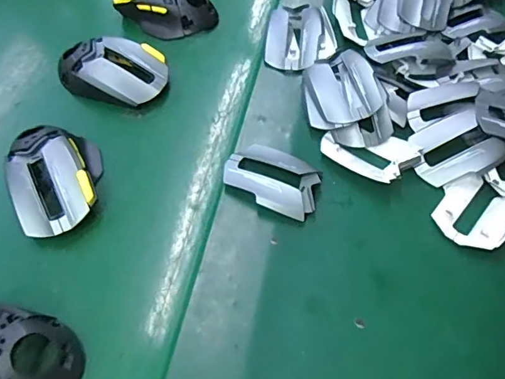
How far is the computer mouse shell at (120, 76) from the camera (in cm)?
45.7
